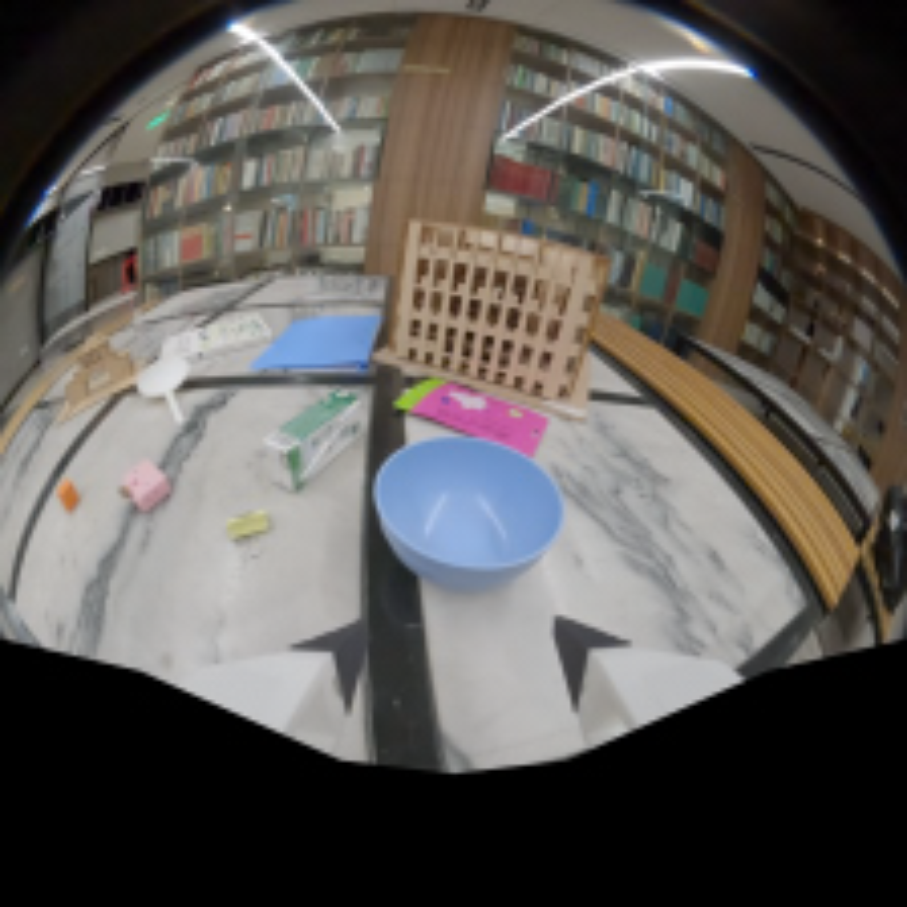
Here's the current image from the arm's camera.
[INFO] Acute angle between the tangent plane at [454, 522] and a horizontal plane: 14 deg
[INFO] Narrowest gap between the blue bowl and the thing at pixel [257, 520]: 10.7 centimeters
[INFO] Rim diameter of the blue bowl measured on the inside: 14.4 centimeters
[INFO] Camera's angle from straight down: 54 deg
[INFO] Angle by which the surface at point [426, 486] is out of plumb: 27 deg
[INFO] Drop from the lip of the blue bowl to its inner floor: 6.7 centimeters
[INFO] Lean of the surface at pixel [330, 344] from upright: 87 deg
